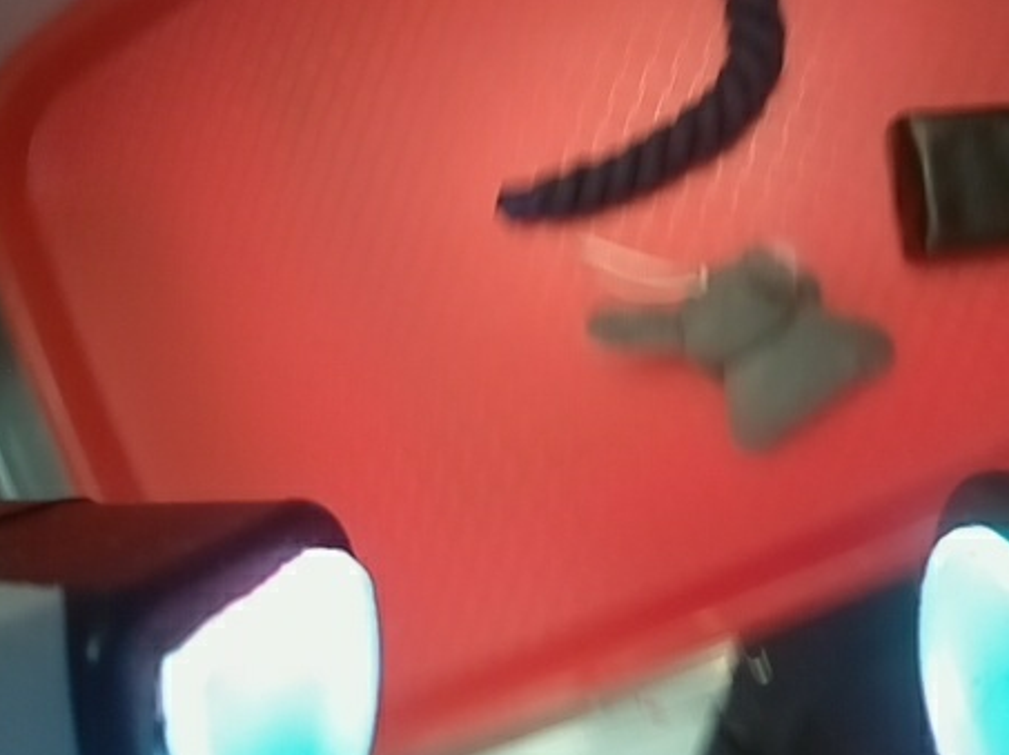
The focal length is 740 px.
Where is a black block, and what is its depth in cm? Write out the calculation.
Location: (983, 181)
Endpoints: (972, 109), (991, 250)
Size in the image = sqrt((991 - 972)^2 + (250 - 109)^2) = 142 px
Actual size: about 4.3 cm
Depth = focal length * actual size / size in the image = 740 * 4.3 / 142 = 22.4 cm
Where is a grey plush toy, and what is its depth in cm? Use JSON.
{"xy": [753, 337], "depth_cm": 21.7}
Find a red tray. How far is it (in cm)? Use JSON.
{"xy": [208, 295], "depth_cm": 27.2}
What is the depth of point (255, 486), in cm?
27.3
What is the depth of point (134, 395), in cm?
27.8
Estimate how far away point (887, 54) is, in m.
0.23
